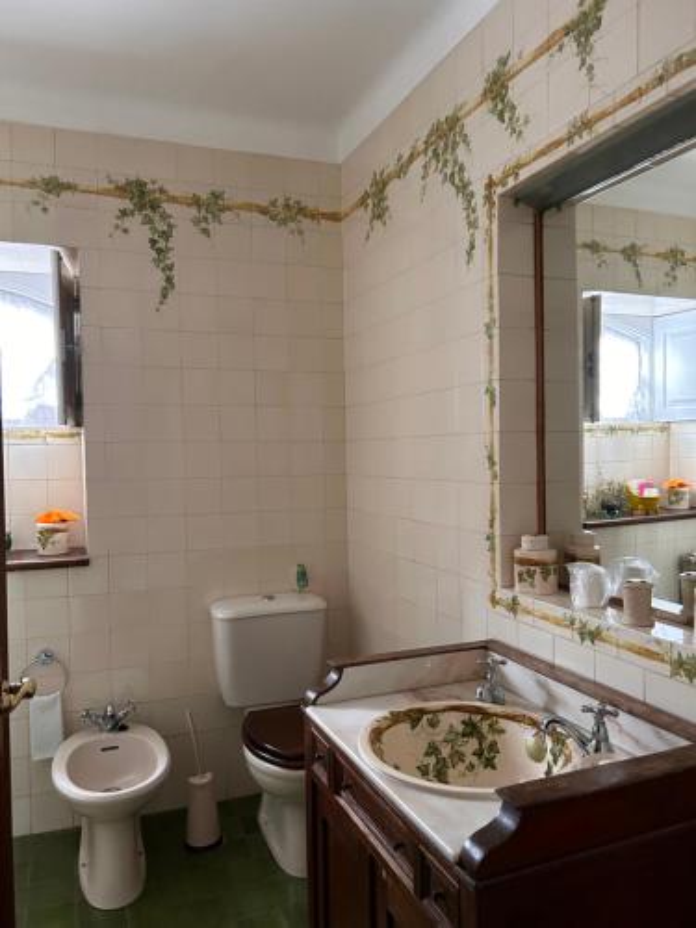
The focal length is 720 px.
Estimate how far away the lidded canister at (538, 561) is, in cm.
183.0
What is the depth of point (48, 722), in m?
2.494
